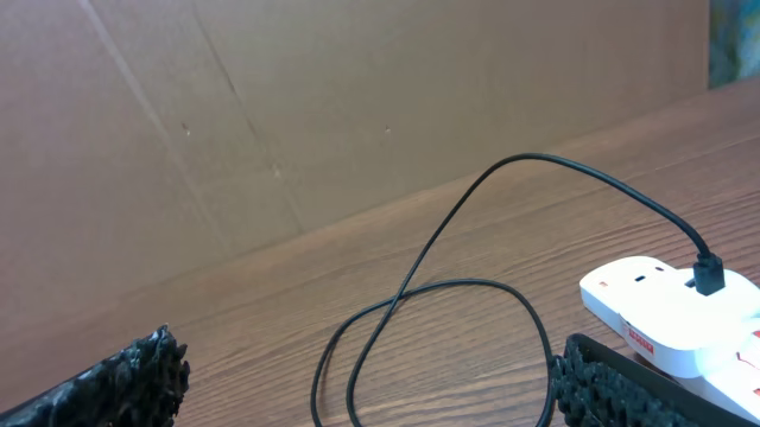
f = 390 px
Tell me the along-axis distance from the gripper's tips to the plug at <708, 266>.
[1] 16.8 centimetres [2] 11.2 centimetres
2

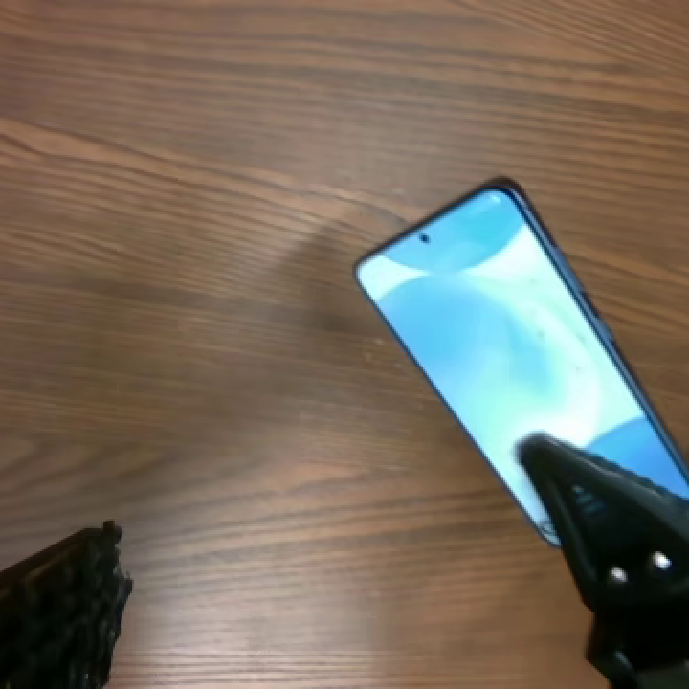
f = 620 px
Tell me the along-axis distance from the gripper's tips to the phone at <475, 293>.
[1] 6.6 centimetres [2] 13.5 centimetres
2

